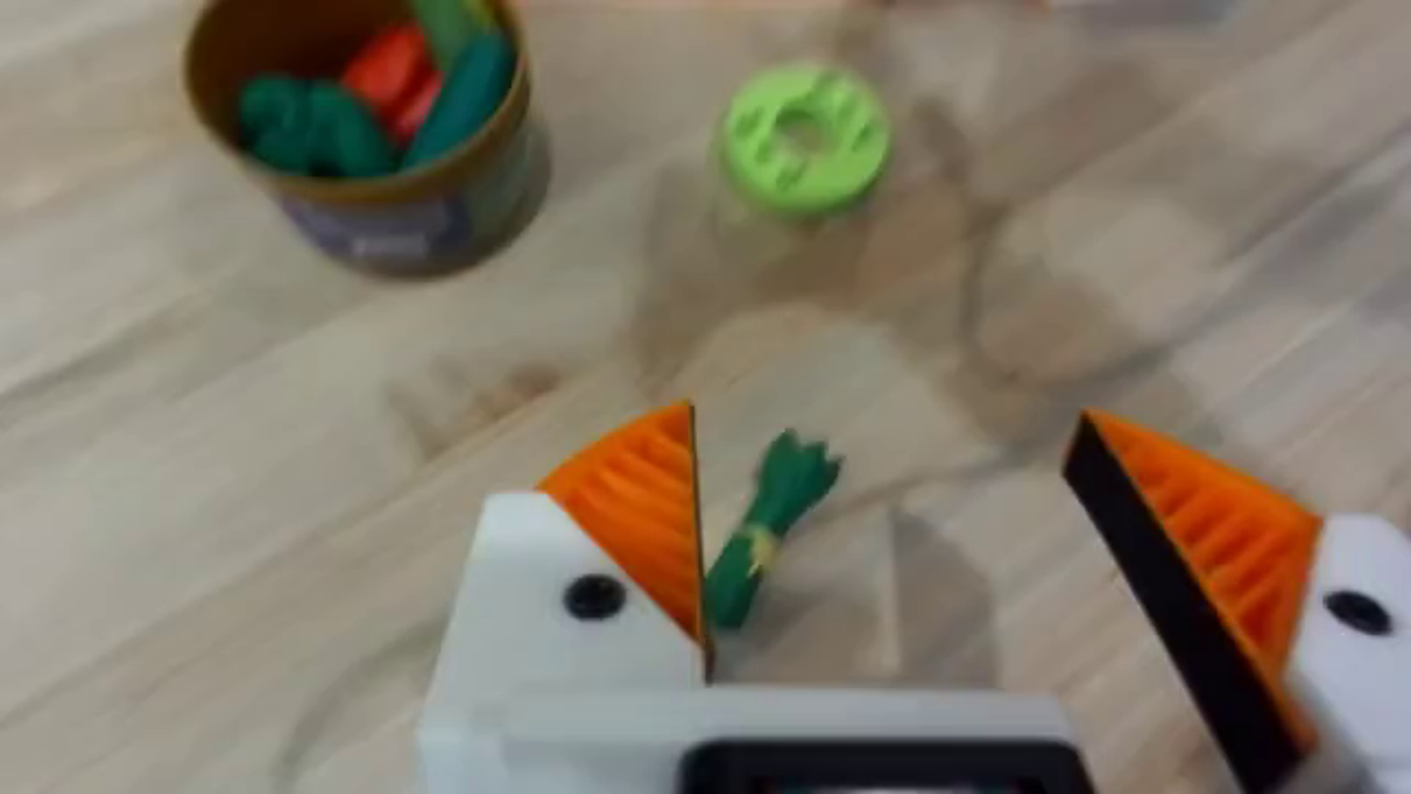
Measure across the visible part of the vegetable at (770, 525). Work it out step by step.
Real size ≈ 9.4 cm
Edge pixels: (717, 632), (812, 441)
Size in pixels = sqrt((812 - 717)^2 + (632 - 441)^2) = 213 px
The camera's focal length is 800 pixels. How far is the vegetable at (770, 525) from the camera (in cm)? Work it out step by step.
Distance from the camera = focal length * real size / size in pixels = 800 * 9.4 / 213 = 35.3 cm
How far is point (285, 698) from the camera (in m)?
0.346
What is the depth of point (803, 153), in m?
0.444
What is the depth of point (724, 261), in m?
0.421
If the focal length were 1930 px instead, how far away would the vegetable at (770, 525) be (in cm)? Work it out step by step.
Distance from the camera = focal length * real size / size in pixels = 1930 * 9.4 / 213 = 85.2 cm
